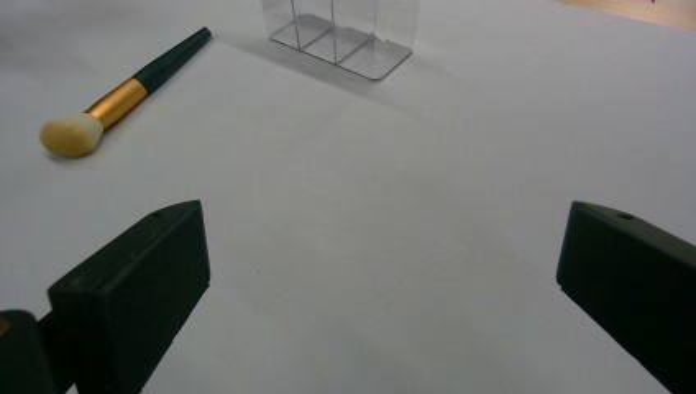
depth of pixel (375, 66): 27.8 cm
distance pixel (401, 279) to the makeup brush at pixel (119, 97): 24.5 cm
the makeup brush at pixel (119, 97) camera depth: 26.6 cm
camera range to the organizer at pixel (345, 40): 27.6 cm
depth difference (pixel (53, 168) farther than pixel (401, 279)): 5.8 cm
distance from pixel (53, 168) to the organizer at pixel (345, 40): 22.8 cm
